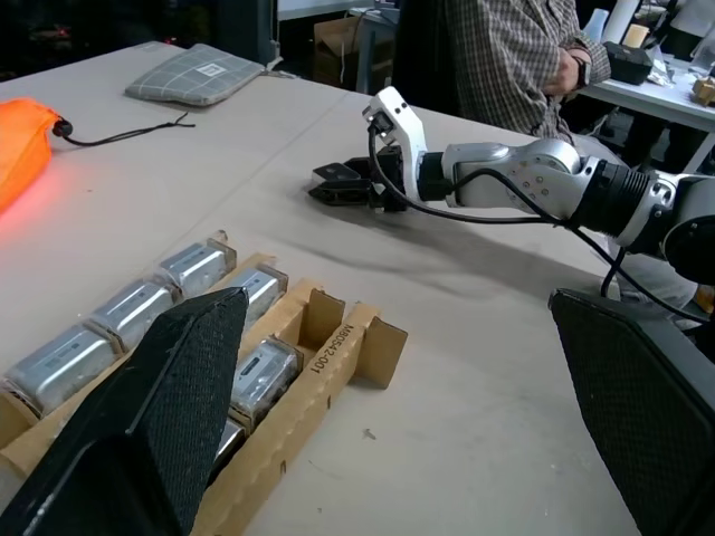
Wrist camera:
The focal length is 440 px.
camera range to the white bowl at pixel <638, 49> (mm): no white bowl visible
camera range to the person at pixel <503, 44> (mm): 867
